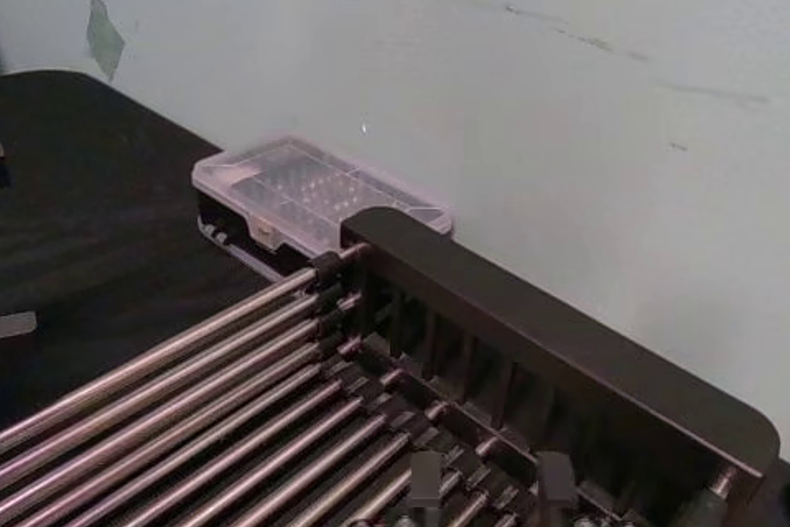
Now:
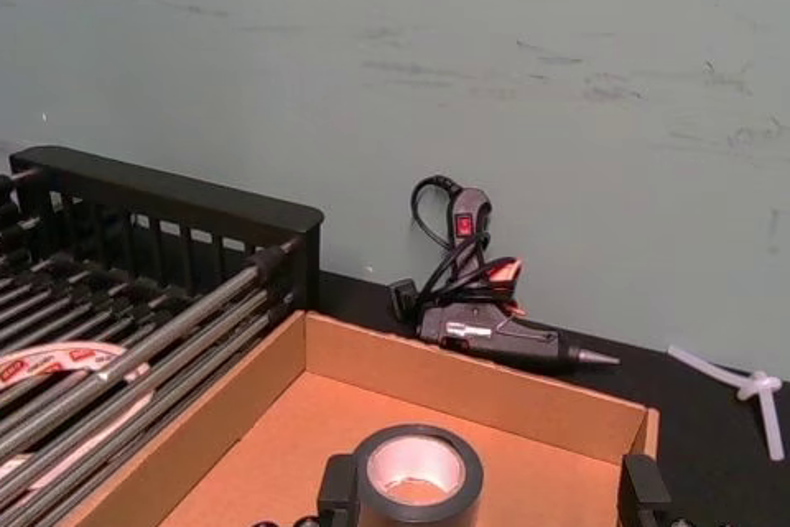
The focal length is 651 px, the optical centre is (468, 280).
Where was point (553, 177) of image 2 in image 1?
out of view
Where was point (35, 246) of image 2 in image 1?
[349, 326]
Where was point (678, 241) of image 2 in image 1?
out of view
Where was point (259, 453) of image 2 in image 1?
out of view
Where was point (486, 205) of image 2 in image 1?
out of view
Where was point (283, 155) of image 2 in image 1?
[670, 256]
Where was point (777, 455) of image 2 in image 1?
out of view
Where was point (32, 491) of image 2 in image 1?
out of view
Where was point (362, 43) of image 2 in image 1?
out of view
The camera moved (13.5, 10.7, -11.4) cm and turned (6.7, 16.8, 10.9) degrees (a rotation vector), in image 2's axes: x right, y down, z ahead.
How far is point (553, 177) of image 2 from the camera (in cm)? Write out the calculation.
Same point in image 1: out of view, so can't triangulate
Depth by eye ≈ 40.3 cm
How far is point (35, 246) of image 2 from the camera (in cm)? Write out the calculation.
Same point in image 1: (349, 326)
Lens distortion: small
Corrected for the turn = (349, 326) rotated by (-6.7, -16.8, -10.9) degrees = (151, 457)
Parallax in y = 457 - 246 = 211 px
Pixels from centre = 457 - 280 = 177 px
Depth = (focal length · move down - pixels from centre · move ahead) / parallax = (651 · 10.7 - 177 · (-11.4)) / 211 = (6965.7 - (-2017.8)) / 211 = 8983.5 / 211 = 42.6 cm
